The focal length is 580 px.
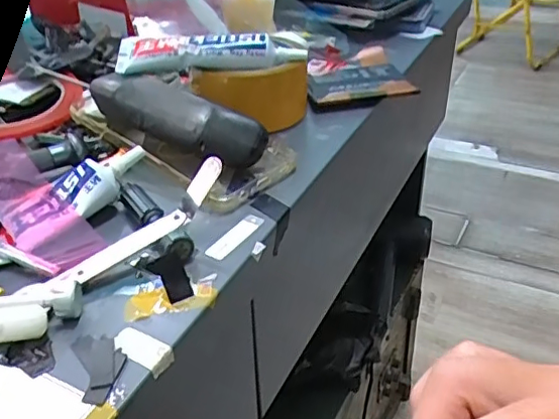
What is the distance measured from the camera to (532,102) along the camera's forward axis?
2.556 m

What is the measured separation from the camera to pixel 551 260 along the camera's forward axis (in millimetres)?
1445

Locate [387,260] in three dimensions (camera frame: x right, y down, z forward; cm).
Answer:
(16.9, 7.9, 89.7)

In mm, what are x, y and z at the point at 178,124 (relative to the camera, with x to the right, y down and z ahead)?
(-70, -59, 397)

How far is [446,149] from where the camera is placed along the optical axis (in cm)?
208.1

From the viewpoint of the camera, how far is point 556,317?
129.4 cm

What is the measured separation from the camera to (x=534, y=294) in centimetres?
136.0

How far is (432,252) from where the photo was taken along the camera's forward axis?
5.004 ft

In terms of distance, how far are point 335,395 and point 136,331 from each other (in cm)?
49.9

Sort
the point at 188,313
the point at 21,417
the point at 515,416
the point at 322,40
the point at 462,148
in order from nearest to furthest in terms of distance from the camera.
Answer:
1. the point at 515,416
2. the point at 21,417
3. the point at 188,313
4. the point at 322,40
5. the point at 462,148

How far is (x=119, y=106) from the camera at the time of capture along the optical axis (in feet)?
1.356

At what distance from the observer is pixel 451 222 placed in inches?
64.43

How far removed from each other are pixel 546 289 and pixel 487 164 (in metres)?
0.701

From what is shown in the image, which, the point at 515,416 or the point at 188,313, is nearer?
the point at 515,416

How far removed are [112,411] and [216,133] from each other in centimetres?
19.0

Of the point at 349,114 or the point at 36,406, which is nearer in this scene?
the point at 36,406

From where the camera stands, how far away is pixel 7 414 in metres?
0.244

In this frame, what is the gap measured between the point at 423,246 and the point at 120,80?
0.631 meters

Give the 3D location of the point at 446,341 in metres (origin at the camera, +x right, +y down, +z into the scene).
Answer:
(0.357, 0.284, 1.232)

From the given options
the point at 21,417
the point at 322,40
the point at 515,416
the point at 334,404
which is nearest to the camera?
the point at 515,416

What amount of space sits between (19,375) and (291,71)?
0.275 metres

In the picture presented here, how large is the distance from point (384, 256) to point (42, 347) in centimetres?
67.7
